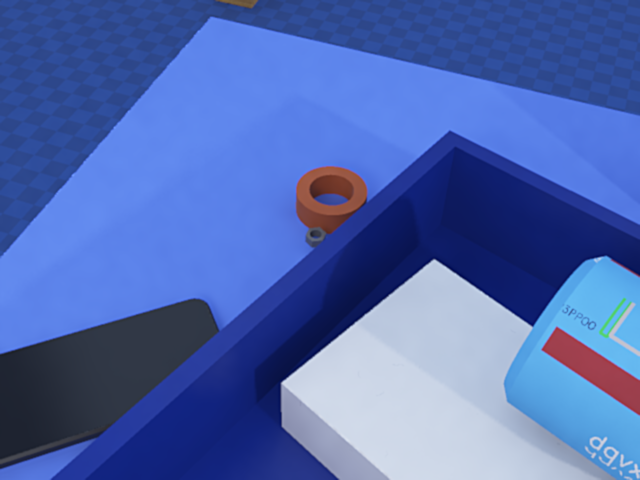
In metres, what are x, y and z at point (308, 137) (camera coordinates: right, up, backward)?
(-0.009, 0.081, -0.652)

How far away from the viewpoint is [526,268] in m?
0.553

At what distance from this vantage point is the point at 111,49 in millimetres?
2075

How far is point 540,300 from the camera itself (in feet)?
1.767

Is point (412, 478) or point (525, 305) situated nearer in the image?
point (412, 478)

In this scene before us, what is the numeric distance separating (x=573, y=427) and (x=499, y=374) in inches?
3.06

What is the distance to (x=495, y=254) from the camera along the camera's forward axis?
22.26 inches

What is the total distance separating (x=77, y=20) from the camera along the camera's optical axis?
7.093ft

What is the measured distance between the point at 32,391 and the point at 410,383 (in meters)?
0.218

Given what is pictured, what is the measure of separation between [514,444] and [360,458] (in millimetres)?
78

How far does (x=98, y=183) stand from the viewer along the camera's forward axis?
1.998 ft

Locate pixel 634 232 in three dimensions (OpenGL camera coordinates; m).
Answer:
(0.185, 0.004, -0.483)

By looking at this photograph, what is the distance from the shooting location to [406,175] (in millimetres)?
512

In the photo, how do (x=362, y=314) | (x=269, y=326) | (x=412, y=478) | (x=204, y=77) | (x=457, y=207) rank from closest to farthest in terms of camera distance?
(x=412, y=478) < (x=269, y=326) < (x=362, y=314) < (x=457, y=207) < (x=204, y=77)

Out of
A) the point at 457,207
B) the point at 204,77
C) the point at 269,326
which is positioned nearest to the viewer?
the point at 269,326

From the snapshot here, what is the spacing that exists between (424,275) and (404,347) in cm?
5.5

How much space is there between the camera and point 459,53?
2102mm

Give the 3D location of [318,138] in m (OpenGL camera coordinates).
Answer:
(-0.001, 0.080, -0.651)

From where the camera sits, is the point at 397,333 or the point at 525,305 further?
the point at 525,305

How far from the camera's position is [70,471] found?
14.55 inches

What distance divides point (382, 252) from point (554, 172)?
187 millimetres

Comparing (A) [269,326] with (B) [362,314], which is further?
(B) [362,314]

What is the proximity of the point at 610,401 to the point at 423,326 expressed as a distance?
131mm
